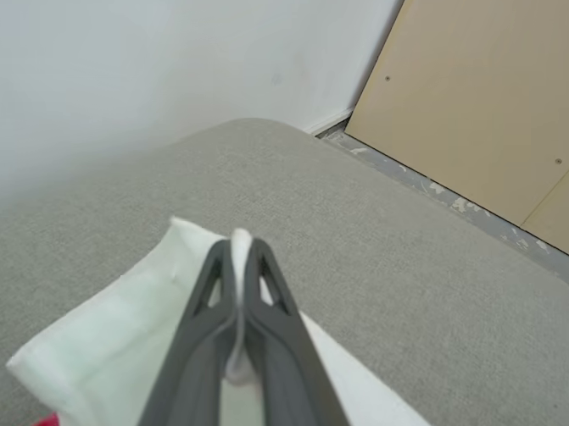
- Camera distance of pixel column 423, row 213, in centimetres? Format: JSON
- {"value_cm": 47.8}
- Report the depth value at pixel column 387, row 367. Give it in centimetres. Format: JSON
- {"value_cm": 27.6}
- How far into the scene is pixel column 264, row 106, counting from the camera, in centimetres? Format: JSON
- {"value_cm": 83.7}
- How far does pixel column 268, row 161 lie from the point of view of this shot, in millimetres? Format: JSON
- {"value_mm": 455}
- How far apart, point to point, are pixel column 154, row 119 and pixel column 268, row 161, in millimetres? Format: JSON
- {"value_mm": 228}
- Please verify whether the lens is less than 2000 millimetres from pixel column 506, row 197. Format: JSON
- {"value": true}
